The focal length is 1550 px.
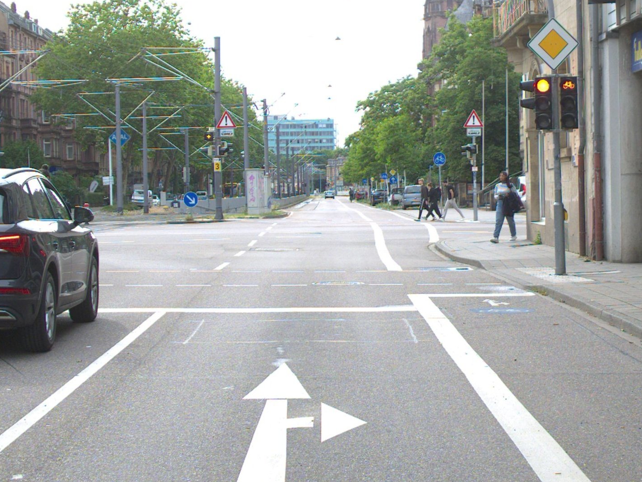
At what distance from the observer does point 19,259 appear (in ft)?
42.8

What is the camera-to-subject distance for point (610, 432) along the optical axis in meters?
9.38

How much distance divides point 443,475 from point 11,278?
5.96m

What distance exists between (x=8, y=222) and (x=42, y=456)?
504 cm

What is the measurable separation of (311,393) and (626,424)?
7.99ft

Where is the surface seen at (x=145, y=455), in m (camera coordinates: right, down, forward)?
(-1.00, 1.21, 8.82)

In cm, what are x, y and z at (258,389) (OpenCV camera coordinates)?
(-46, 109, 1146)

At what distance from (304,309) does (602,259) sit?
9.97m

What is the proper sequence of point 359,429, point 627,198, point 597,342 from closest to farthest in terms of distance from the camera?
point 359,429 → point 597,342 → point 627,198

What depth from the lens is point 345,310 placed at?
17956 mm

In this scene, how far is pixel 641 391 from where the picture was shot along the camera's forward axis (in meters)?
11.1

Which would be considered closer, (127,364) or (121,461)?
(121,461)

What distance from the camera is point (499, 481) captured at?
7.94 m

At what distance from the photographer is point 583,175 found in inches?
1150

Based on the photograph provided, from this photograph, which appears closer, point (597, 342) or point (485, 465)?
point (485, 465)

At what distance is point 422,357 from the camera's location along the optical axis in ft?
44.0

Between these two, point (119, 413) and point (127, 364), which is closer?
point (119, 413)

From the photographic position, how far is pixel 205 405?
10670 mm

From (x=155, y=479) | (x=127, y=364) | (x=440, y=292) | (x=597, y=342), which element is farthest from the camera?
(x=440, y=292)

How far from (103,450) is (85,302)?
20.2ft

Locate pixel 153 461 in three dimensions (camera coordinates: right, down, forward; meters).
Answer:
(-0.93, 1.22, 8.63)

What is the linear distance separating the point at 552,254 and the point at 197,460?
20.5 meters

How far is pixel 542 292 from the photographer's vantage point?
65.8 ft
